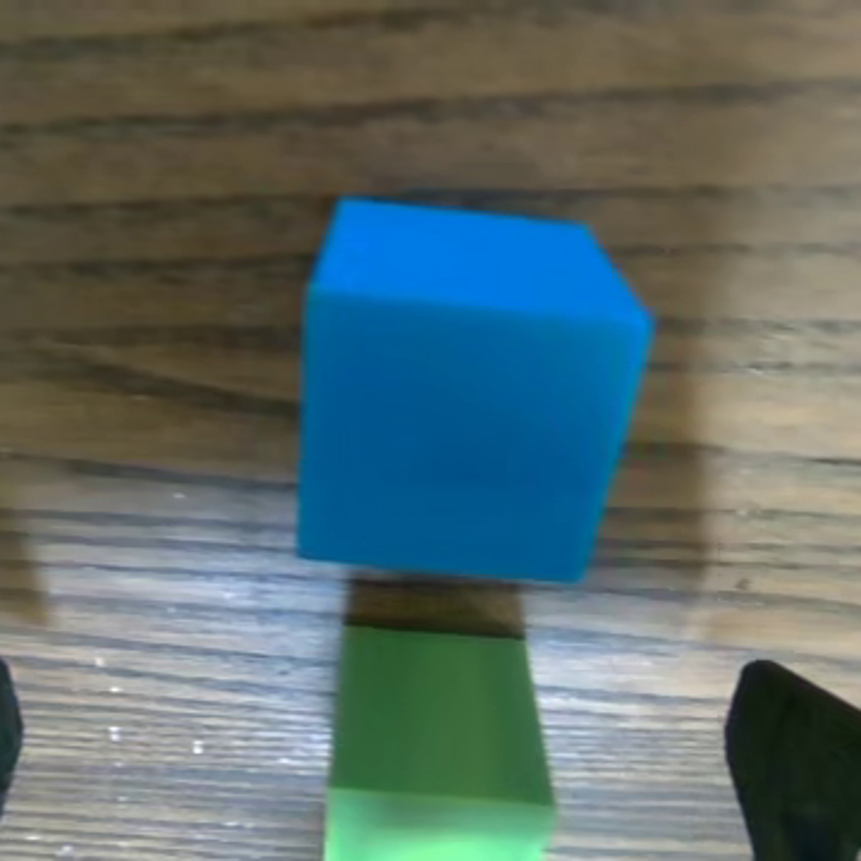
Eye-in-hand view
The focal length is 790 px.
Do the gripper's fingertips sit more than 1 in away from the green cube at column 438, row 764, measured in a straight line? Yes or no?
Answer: no
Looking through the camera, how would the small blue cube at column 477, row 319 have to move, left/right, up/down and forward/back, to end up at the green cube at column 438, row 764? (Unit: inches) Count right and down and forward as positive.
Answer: [0.0, 1.8, 1.2]
